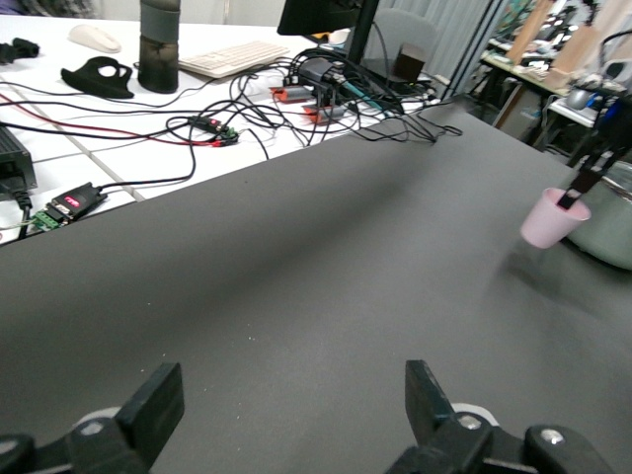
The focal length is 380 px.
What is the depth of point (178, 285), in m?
0.427
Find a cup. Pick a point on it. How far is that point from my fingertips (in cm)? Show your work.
Where the fingertips would meet: at (295, 385), depth: about 16.4 cm
Cup: at (549, 222), depth: about 64.4 cm
Ahead = object depth - fingertip depth = 64.4 - 16.4 = 48.0 cm
Right of the fingertips: about 40.1 cm
Down from the fingertips: about -9.3 cm
Distance = sqrt(ahead^2 + right^2 + down^2) = sqrt(48.0^2 + 40.1^2 + (-9.3)^2) = 63.2 cm
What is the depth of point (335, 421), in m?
0.363
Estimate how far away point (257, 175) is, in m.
0.643
